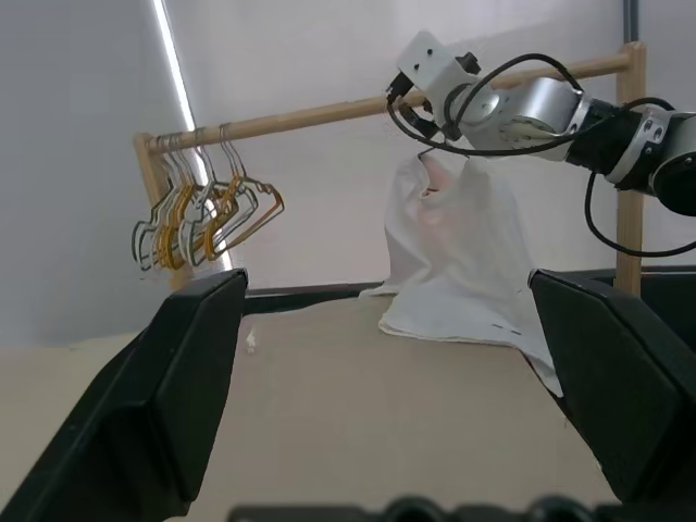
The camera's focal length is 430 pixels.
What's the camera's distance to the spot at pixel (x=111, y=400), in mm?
61 mm

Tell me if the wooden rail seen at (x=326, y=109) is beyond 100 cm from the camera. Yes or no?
no

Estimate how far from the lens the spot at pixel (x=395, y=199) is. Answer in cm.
72.8 cm

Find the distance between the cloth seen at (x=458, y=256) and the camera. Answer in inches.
26.3 in

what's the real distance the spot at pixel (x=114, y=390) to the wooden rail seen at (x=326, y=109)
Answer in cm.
67.8 cm

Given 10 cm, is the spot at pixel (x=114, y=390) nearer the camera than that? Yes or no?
yes

